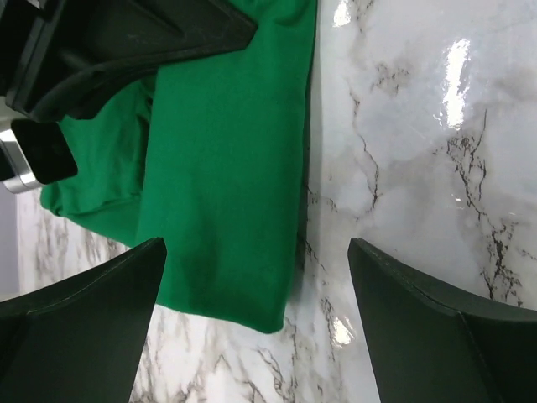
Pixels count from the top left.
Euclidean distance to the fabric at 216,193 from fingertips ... 1.2 in.
